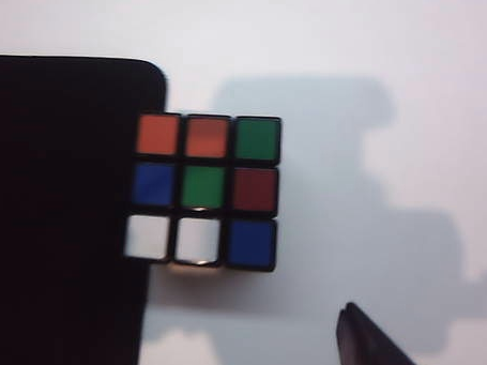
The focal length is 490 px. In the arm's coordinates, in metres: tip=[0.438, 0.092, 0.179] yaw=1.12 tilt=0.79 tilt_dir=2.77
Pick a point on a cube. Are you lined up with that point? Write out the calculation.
Cube: pixel (203, 181)
Going straight down, the gripper lands at: (212, 277)
Error right in the picture ≈ 0.000 m
Error up in the picture ≈ 0.039 m
Picture right, in the arm's axes = (cos(yaw), sin(yaw)) = (cos(1.12), sin(1.12)) = (0.436, 0.900)
Picture up, in the arm's axes = (-sin(yaw), cos(yaw)) = (-0.900, 0.436)
Move = error right × picture right + error up × picture up = 0.000 × (0.436, 0.900) + 0.039 × (-0.900, 0.436) = (-0.035, 0.017) m
New position = tip + move = (0.438, 0.092) + (-0.035, 0.017) = (0.403, 0.109) m
Distance to move = √((-0.035)² + 0.017²) = 0.039 m
Lined up (within 0.02 m)? 0.039 ≥ 0.02, so no
